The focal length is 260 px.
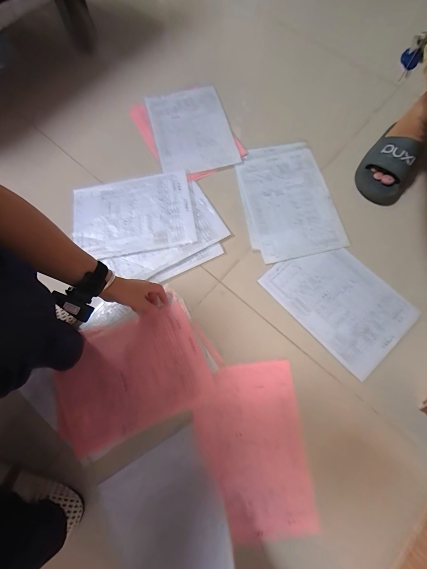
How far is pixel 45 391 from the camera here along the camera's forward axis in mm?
526

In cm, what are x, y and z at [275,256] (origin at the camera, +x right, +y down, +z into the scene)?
(14.4, -6.6, 61.4)

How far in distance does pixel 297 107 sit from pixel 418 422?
1455 millimetres

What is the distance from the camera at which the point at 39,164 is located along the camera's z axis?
70.8 cm

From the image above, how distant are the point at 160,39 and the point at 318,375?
1461mm

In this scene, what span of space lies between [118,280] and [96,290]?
0.043 metres

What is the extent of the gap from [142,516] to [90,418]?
192 millimetres

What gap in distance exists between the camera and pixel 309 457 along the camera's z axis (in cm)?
49.2

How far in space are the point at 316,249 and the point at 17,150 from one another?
2.706 ft

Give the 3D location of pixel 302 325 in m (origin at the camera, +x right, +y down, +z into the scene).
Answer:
(0.192, 0.089, 0.567)

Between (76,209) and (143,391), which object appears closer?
(143,391)

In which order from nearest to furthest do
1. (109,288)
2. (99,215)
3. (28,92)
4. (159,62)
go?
(109,288) < (99,215) < (28,92) < (159,62)

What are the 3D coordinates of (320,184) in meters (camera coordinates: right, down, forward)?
(0.272, -0.252, 0.665)

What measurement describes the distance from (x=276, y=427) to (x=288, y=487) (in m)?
0.095

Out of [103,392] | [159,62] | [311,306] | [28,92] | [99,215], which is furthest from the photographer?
[159,62]

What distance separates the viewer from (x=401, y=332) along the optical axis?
1.825 feet

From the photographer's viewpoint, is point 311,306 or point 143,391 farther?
point 311,306

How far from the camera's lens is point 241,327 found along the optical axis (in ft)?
1.913

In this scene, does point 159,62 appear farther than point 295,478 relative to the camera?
Yes

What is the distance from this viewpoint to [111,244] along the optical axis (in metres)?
0.629

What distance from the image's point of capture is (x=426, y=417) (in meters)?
0.506

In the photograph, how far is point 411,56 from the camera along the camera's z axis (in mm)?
524

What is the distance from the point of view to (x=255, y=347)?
572 mm
